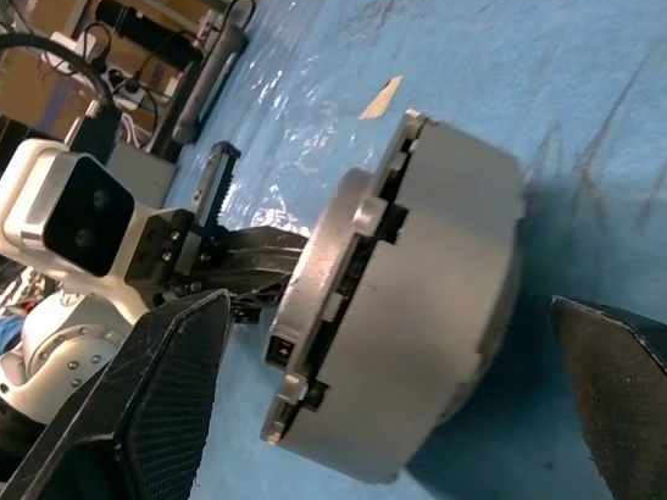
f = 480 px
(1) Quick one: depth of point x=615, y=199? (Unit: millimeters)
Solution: ~122 mm.
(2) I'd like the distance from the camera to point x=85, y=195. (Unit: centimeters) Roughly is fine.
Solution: ~19 cm.
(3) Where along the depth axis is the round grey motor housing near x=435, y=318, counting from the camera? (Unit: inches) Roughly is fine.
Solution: ~4 in.
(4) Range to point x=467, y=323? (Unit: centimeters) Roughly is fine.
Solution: ~9 cm.
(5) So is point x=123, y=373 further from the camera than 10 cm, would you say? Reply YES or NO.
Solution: NO.
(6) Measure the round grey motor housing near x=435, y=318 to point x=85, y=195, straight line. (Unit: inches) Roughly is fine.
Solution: ~6 in.
